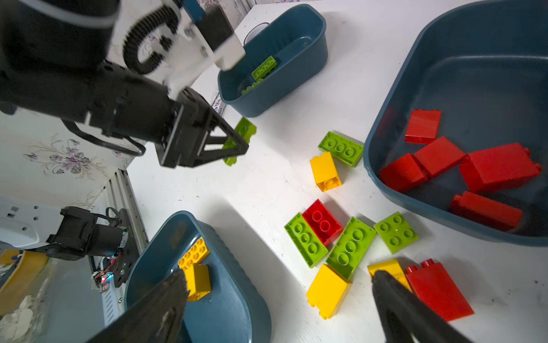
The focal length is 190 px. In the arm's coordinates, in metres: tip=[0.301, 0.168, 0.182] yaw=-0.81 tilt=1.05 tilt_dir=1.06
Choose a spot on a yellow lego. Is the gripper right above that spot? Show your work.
Yellow lego: at (330, 287)
Spot straight below the gripper: (337, 281)
Error right in the image ≈ -0.008 m
Error up in the image ≈ -0.006 m
Image right, in the arm's axes = (cos(yaw), sin(yaw)) = (cos(-0.81), sin(-0.81)) = (0.689, -0.724)
Image up, in the arm's axes = (-sin(yaw), cos(yaw)) = (0.724, 0.689)
Move = error right × image right + error up × image up = -0.008 × (0.689, -0.724) + (-0.006) × (0.724, 0.689) = (-0.010, 0.002) m
New position = tip + move = (0.301, 0.168) + (-0.010, 0.002) = (0.291, 0.170) m
Distance to move = √((-0.010)² + 0.002²) = 0.010 m
Lined up (within 0.02 m)? 0.010 < 0.02, so yes
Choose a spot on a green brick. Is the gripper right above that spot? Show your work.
Green brick: at (312, 250)
Spot straight below the gripper: (337, 281)
Error right in the image ≈ -0.031 m
Error up in the image ≈ 0.034 m
Image right, in the arm's axes = (cos(yaw), sin(yaw)) = (cos(-0.81), sin(-0.81)) = (0.689, -0.724)
Image up, in the arm's axes = (-sin(yaw), cos(yaw)) = (0.724, 0.689)
Move = error right × image right + error up × image up = -0.031 × (0.689, -0.724) + 0.034 × (0.724, 0.689) = (0.003, 0.046) m
New position = tip + move = (0.301, 0.168) + (0.003, 0.046) = (0.304, 0.214) m
Distance to move = √(0.003² + 0.046²) = 0.046 m
Lined up (within 0.02 m)? 0.046 ≥ 0.02, so no
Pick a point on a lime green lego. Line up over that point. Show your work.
Lime green lego: at (394, 230)
Spot straight below the gripper: (337, 281)
Error right in the image ≈ 0.068 m
Error up in the image ≈ 0.045 m
Image right, in the arm's axes = (cos(yaw), sin(yaw)) = (cos(-0.81), sin(-0.81)) = (0.689, -0.724)
Image up, in the arm's axes = (-sin(yaw), cos(yaw)) = (0.724, 0.689)
Move = error right × image right + error up × image up = 0.068 × (0.689, -0.724) + 0.045 × (0.724, 0.689) = (0.079, -0.018) m
New position = tip + move = (0.301, 0.168) + (0.079, -0.018) = (0.380, 0.150) m
Distance to move = √(0.079² + (-0.018)²) = 0.081 m
Lined up already (within 0.02 m)? 0.081 ≥ 0.02, so no
